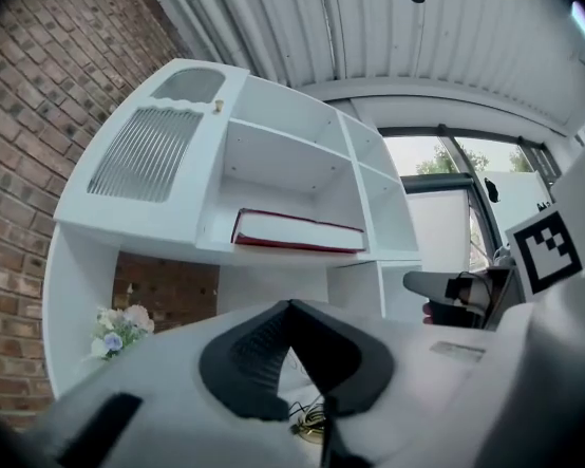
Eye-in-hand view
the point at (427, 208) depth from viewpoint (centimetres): 109.7
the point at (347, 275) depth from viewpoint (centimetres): 48.2
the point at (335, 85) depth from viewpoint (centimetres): 110.2
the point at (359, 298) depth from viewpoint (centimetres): 42.5
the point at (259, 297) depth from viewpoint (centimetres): 85.2
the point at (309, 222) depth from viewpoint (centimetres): 29.5
